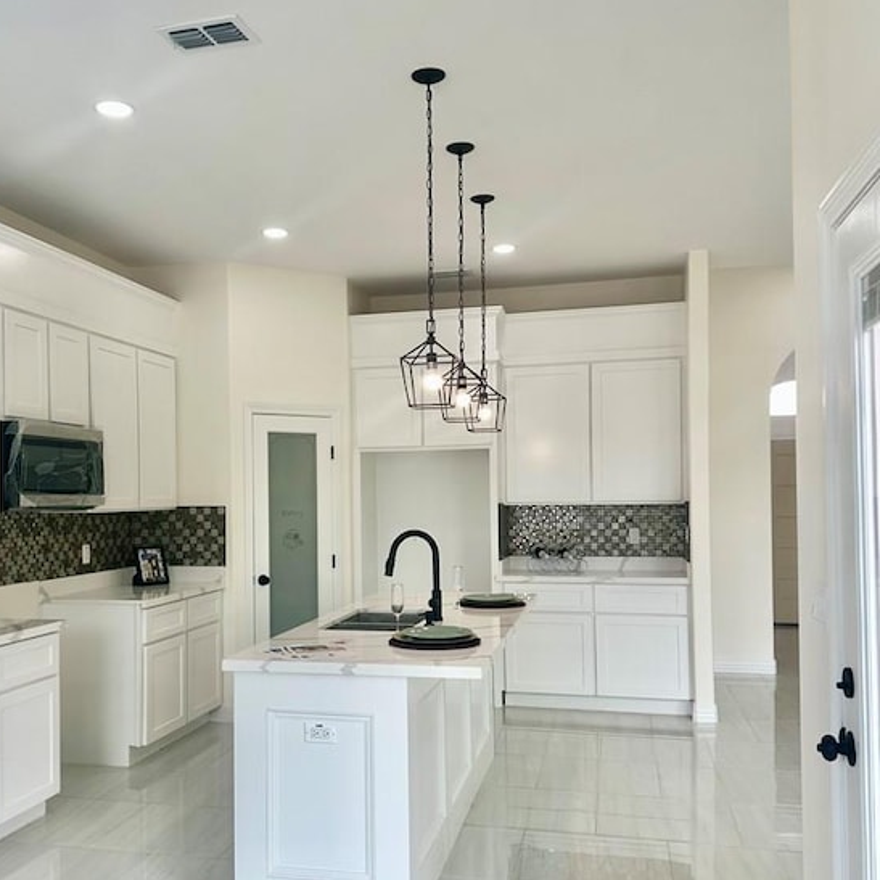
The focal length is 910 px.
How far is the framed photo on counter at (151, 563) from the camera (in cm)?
579.3
